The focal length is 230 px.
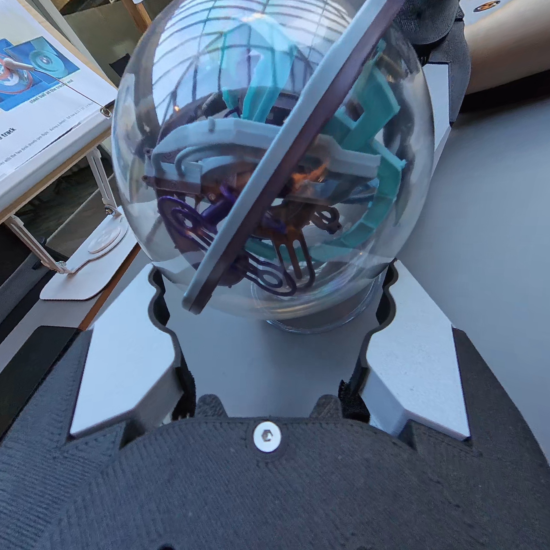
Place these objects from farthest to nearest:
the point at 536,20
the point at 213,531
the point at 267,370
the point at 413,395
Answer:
1. the point at 536,20
2. the point at 267,370
3. the point at 413,395
4. the point at 213,531

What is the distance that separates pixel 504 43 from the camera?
0.21m

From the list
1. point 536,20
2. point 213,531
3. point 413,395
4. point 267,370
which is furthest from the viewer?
point 536,20

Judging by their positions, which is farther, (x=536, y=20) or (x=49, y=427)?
(x=536, y=20)

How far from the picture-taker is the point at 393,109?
0.08 m

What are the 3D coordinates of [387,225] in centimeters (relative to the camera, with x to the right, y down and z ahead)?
(4.6, -2.0, 9.4)

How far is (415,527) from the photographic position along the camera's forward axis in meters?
0.04

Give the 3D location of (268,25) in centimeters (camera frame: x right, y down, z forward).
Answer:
(-0.2, -7.8, 7.3)

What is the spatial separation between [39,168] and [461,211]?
0.41m

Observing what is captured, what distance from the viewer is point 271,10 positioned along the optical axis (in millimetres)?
74

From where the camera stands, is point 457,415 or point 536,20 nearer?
point 457,415

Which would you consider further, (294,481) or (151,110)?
(151,110)

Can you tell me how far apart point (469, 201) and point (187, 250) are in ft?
0.73

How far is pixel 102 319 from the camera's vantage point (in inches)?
3.38

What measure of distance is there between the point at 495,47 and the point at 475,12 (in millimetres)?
338

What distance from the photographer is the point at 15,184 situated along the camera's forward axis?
0.756 feet

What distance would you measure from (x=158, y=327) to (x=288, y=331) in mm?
113

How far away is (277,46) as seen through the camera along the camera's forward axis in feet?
0.23

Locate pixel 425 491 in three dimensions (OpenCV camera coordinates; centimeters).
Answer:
(2.7, 3.9, 4.3)

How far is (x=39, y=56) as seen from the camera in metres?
0.29

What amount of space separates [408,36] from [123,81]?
168mm

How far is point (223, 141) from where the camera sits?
7.2 cm
